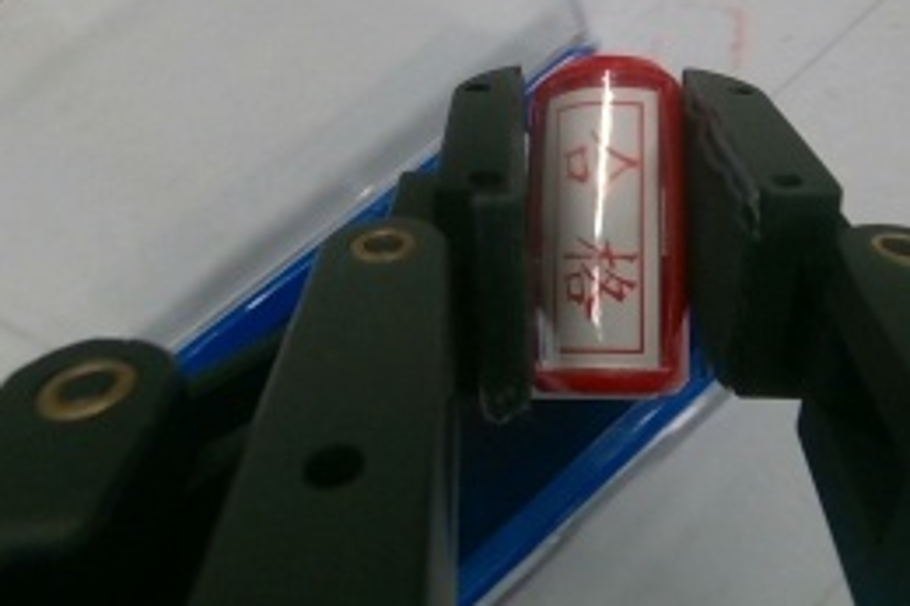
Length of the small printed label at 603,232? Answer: approx. 4 centimeters
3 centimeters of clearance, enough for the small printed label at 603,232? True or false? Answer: true
